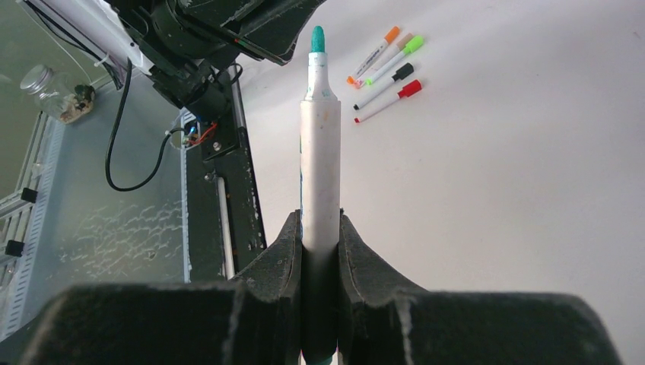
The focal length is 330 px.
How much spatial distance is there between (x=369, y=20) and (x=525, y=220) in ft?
1.366

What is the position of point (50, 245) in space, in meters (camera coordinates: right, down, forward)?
(-0.511, 0.118, 0.604)

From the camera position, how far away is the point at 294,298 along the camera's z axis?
72 mm

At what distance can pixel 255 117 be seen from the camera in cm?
56.2

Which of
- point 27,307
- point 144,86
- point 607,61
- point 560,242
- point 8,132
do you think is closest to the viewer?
point 560,242

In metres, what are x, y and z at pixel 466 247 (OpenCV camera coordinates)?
(0.153, 0.070, 0.354)

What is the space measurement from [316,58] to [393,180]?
343 millimetres

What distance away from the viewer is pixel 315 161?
9.2 cm

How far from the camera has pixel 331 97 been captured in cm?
9.1

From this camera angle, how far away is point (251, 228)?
46.3 centimetres

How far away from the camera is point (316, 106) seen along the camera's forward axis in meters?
0.089

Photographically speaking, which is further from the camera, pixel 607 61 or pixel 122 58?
pixel 122 58

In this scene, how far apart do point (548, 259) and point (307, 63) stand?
0.459m

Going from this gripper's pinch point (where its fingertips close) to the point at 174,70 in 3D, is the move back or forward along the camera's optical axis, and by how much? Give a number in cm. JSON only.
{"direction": "forward", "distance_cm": 15.0}

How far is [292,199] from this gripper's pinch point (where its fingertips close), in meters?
0.315

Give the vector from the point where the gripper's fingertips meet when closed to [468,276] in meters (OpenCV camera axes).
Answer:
(0.151, 0.081, 0.192)

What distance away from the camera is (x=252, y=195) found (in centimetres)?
48.8

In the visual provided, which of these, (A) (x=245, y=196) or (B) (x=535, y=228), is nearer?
(B) (x=535, y=228)

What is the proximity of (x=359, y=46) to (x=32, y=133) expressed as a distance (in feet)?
2.809

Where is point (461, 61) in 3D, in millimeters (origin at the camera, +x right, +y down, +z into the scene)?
(193, -173, 463)

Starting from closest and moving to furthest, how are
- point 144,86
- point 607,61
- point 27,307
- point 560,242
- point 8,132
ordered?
point 560,242
point 607,61
point 27,307
point 144,86
point 8,132

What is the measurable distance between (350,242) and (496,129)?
36.7cm

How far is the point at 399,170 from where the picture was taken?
0.423 metres

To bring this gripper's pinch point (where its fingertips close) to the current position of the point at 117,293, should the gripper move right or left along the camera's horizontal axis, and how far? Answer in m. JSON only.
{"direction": "left", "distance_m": 0.020}

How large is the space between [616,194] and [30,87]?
1012 millimetres

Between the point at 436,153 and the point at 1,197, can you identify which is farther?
the point at 1,197

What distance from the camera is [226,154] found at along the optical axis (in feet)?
1.786
